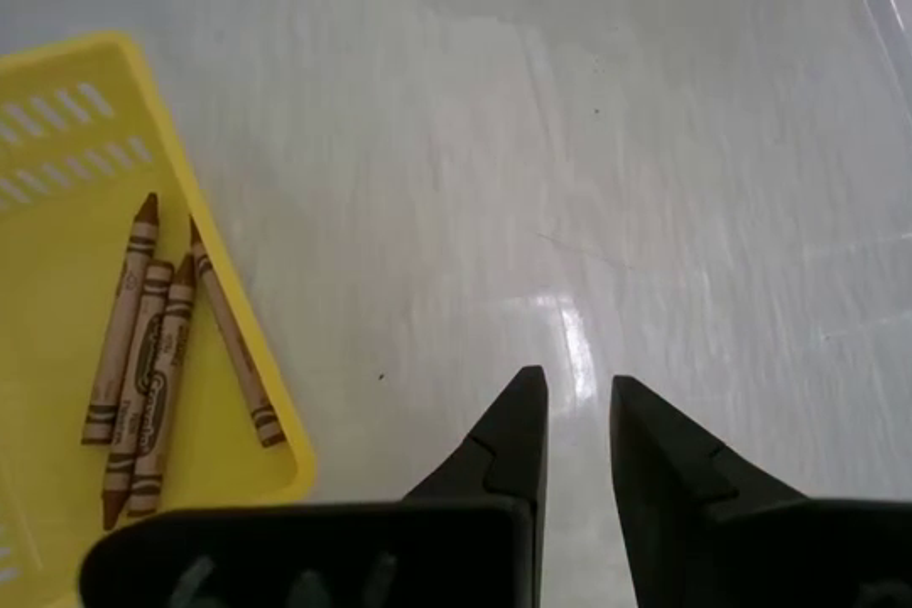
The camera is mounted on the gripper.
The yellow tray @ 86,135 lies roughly 19.8 centimetres from the fingertips.
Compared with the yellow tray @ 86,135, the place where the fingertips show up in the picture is lower.
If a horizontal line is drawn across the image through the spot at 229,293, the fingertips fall below it.
